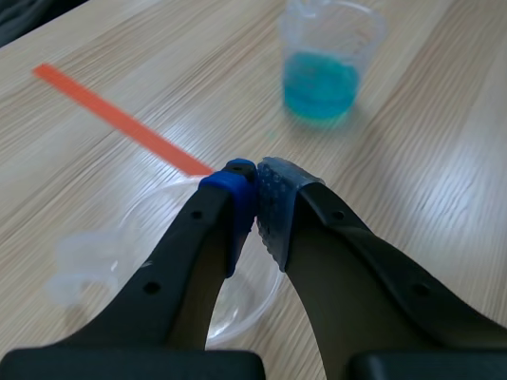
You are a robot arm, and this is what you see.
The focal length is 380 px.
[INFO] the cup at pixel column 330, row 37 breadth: 85 mm.
